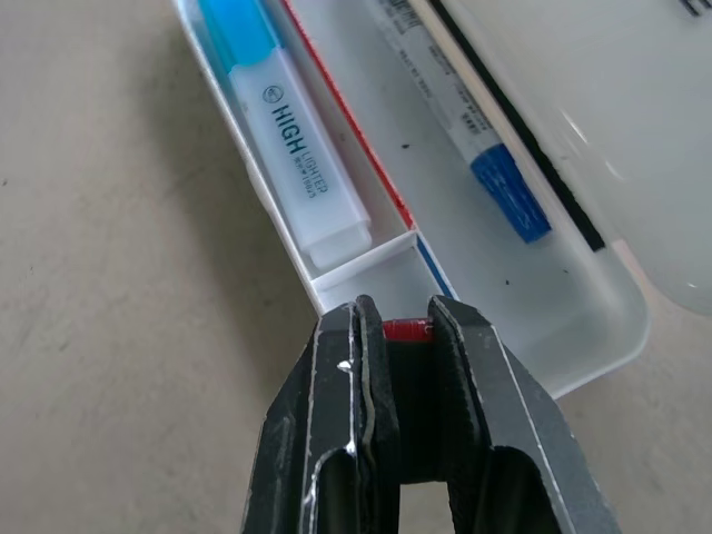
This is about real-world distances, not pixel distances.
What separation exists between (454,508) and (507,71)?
12.3 cm

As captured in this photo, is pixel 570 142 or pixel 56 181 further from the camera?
pixel 56 181

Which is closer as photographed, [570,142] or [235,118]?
[570,142]

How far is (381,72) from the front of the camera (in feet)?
0.524

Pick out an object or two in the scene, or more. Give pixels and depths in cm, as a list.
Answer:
- red marker [408, 330]: 8.6 cm

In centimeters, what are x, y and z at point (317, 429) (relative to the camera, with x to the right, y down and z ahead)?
(-0.5, 2.2, 6.0)

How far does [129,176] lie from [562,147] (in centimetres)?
14.9

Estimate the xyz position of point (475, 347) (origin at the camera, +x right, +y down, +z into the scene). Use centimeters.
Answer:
(2.0, 1.3, 7.2)

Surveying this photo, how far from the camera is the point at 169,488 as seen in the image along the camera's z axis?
139 mm

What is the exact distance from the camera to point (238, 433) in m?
0.141

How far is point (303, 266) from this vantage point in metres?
0.134

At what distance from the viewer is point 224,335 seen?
148 mm

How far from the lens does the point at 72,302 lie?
15.6 cm

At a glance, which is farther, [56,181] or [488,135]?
[56,181]

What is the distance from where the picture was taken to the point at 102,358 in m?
0.150

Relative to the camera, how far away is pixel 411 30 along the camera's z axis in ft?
0.508

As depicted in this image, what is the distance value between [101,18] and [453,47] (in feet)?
0.475

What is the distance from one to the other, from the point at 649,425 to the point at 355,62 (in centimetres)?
15.3
